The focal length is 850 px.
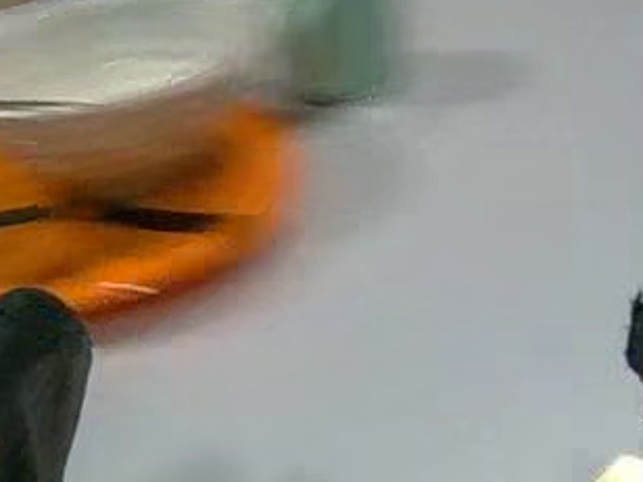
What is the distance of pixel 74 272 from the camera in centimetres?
33.7

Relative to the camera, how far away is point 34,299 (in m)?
0.09

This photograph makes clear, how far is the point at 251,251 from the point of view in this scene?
0.35 meters

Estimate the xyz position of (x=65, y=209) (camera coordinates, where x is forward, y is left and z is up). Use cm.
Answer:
(38.5, 11.7, 1.4)

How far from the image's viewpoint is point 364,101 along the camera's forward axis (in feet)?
1.54

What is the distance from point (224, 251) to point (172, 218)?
1.48 inches

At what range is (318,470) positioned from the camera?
0.25 m

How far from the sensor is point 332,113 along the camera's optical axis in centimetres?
47.1

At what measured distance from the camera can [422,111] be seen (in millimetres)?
465

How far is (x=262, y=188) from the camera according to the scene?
370 mm

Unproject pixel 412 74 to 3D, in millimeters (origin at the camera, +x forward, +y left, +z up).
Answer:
(508, -54, 100)

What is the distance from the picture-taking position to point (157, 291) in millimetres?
332

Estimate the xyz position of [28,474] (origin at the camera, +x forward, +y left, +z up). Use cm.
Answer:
(7.7, 2.7, -2.2)
